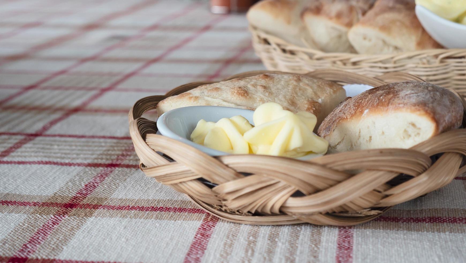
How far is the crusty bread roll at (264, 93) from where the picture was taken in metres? 0.441 m
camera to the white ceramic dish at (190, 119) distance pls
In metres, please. 0.416 m
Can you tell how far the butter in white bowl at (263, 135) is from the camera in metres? 0.366 m
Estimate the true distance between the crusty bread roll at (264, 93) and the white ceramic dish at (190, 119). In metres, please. 0.055 m
